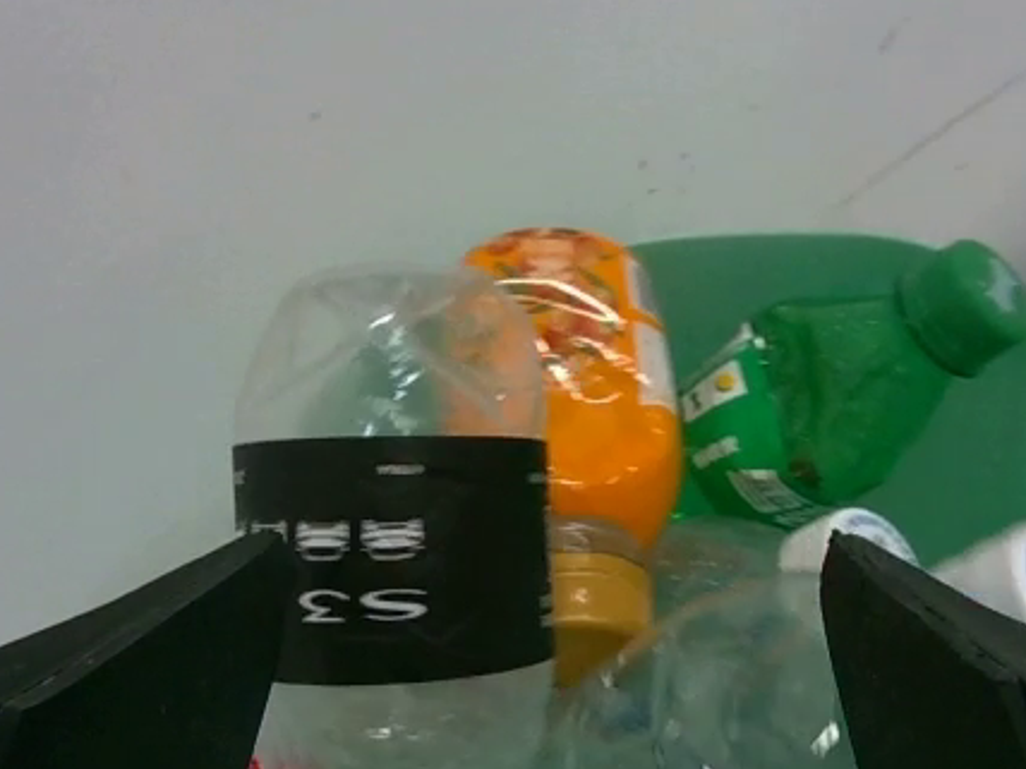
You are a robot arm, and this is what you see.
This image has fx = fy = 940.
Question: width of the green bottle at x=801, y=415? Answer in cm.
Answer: About 5.3 cm.

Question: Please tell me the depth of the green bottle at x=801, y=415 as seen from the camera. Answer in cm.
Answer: About 25.3 cm.

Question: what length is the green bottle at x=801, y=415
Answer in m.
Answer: About 0.095 m.

